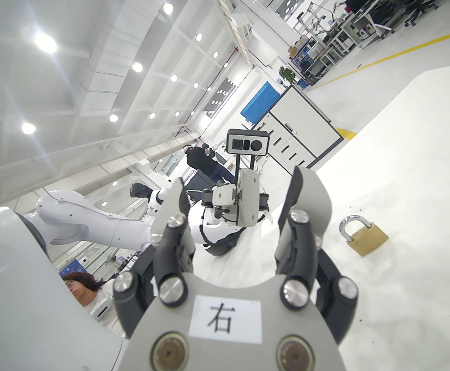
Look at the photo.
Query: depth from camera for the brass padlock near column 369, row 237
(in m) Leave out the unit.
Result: 0.220
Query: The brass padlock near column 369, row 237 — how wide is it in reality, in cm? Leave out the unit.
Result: 5.8
